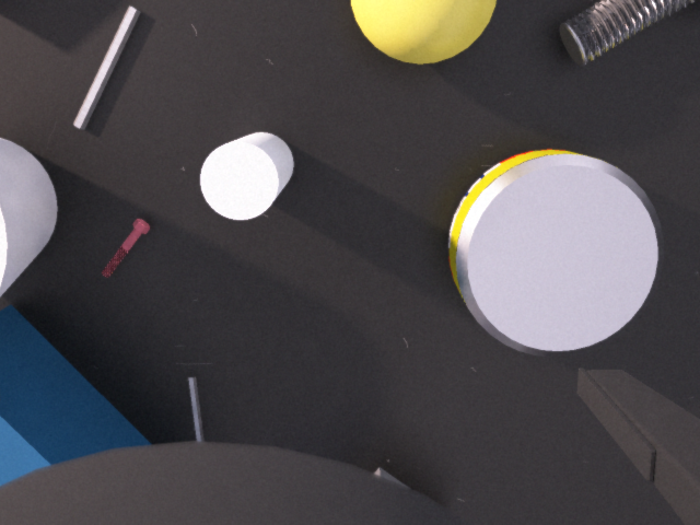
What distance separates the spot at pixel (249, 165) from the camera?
approx. 10.7 inches
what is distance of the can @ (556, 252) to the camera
approx. 12.4 inches
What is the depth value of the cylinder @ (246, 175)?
approx. 10.7 inches
